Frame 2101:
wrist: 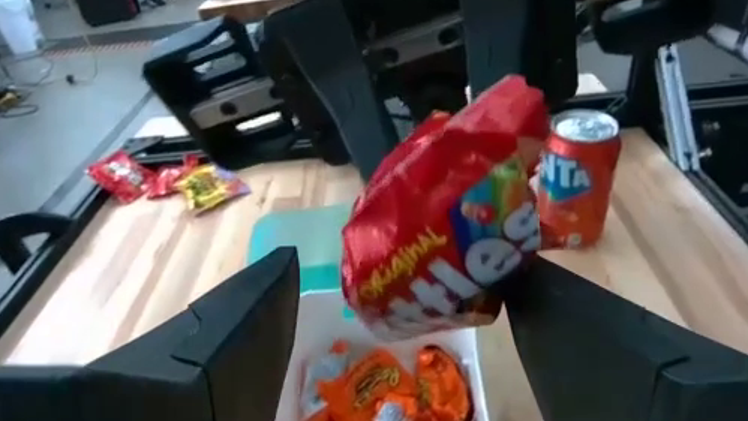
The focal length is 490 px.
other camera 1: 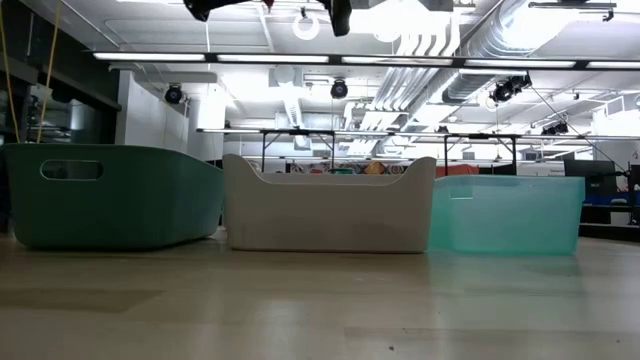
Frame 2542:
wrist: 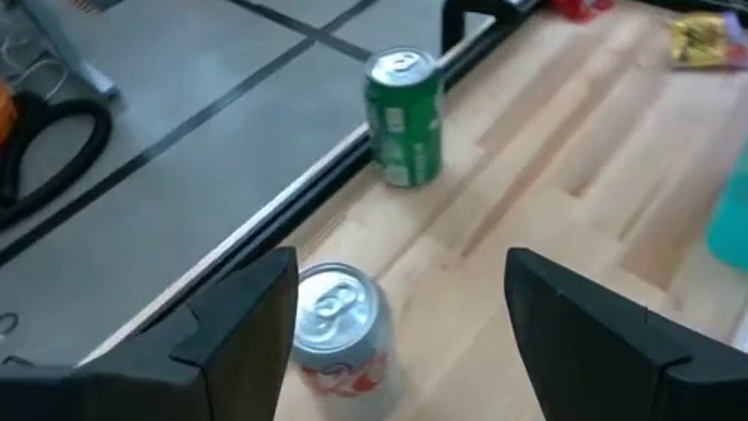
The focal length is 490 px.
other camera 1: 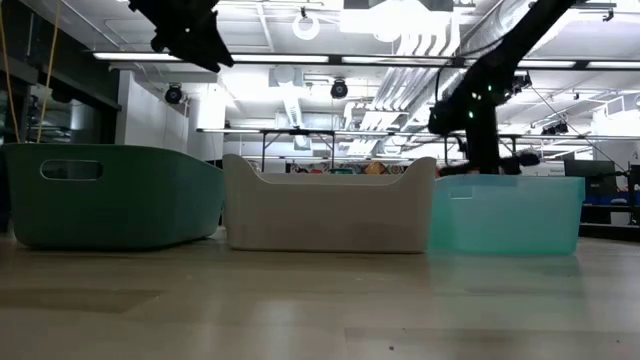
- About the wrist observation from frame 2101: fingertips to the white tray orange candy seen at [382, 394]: 265 mm
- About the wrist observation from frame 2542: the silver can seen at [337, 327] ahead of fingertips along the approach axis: 116 mm
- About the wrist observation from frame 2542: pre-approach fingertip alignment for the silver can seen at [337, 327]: left by 23 mm; down by 98 mm
